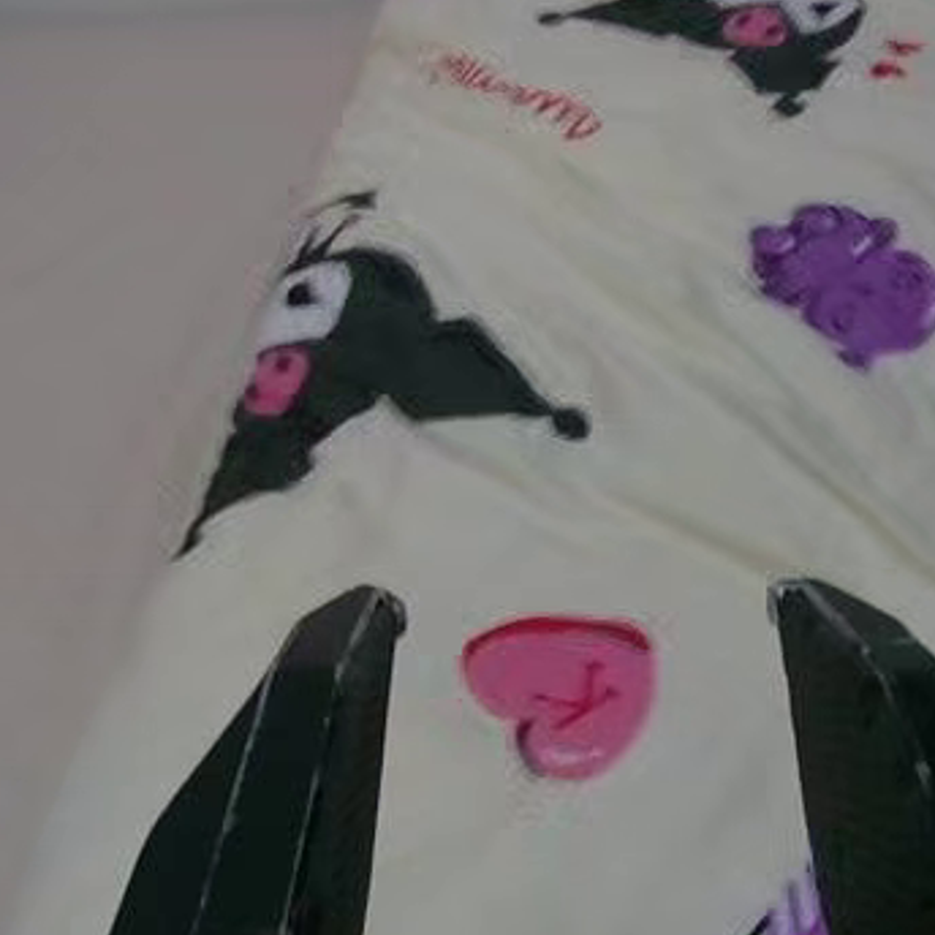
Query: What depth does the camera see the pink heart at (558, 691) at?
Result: 0.387 m or so.
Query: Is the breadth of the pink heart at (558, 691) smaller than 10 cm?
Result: Yep
